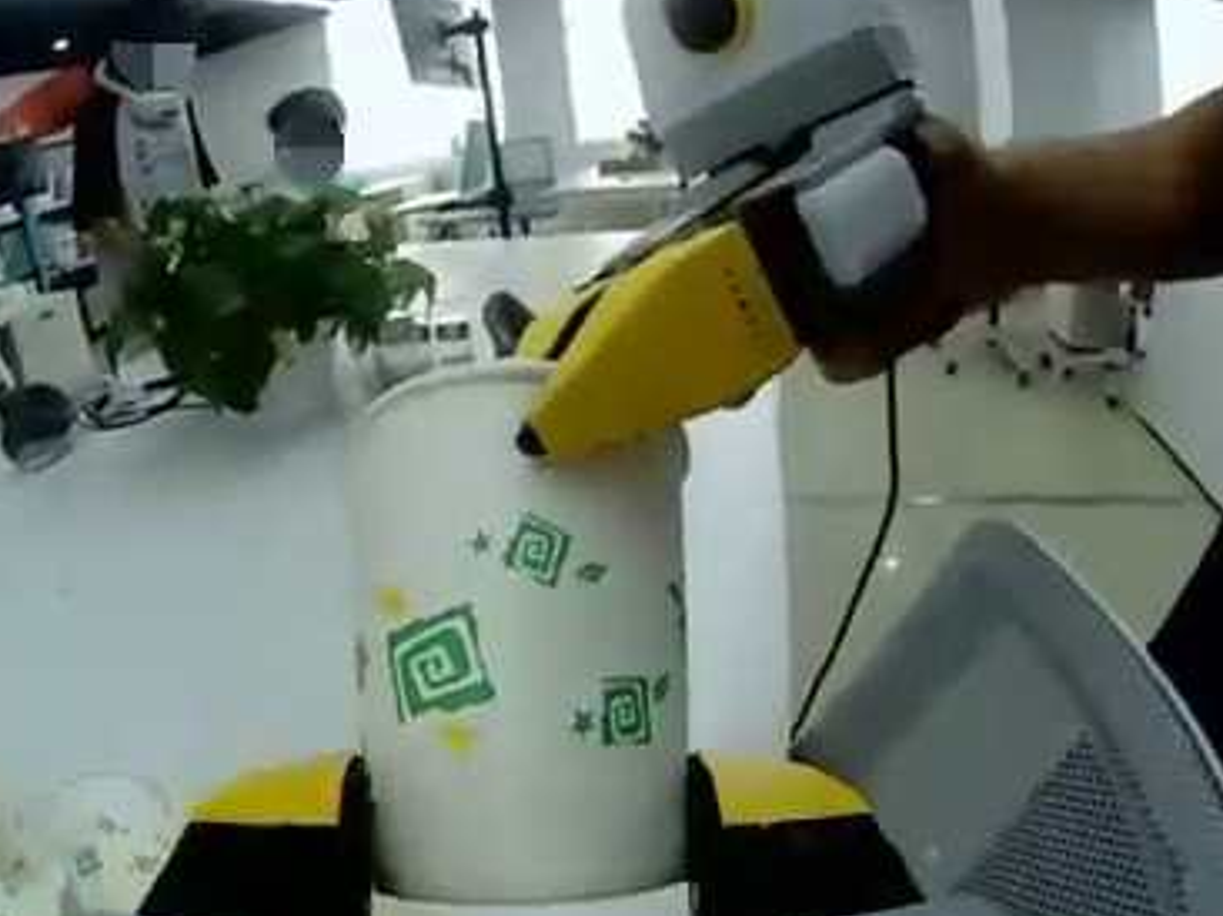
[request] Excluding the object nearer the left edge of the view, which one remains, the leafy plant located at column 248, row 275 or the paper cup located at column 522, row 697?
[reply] The paper cup.
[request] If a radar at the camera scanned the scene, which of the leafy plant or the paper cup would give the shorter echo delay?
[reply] The paper cup.
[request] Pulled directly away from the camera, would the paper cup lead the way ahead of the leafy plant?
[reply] No.
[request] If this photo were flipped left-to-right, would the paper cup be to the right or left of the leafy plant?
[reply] Left.
